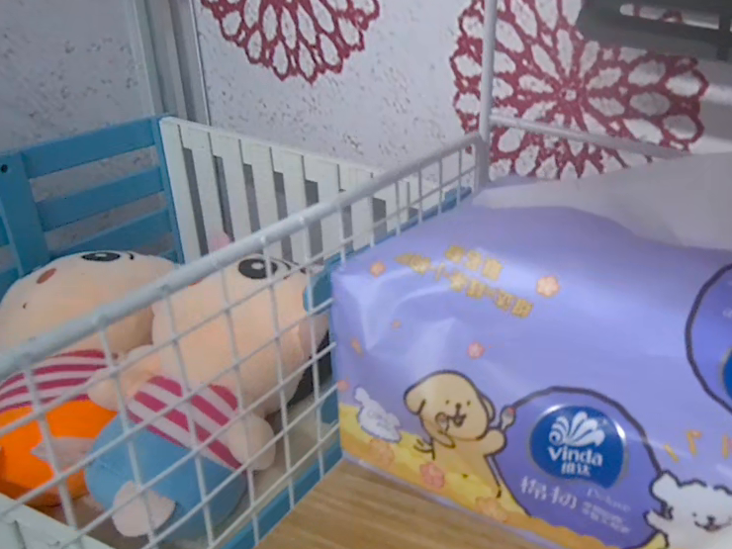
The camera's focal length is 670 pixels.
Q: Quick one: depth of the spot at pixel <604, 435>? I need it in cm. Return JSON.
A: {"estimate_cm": 14}
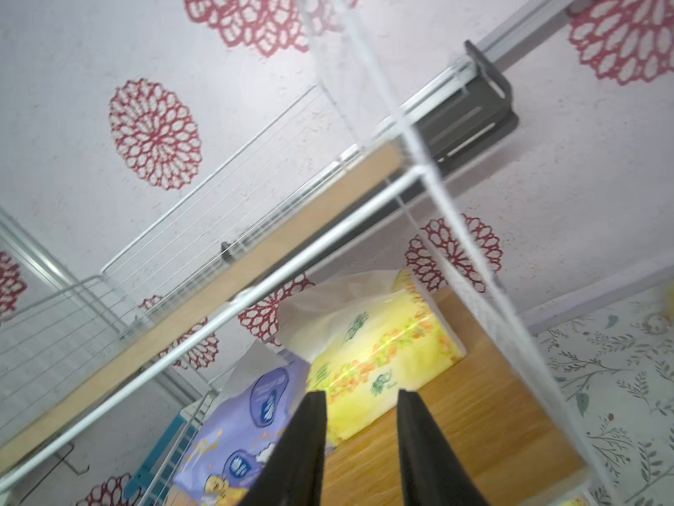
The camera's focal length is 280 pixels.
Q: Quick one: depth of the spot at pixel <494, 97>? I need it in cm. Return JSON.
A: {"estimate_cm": 33}
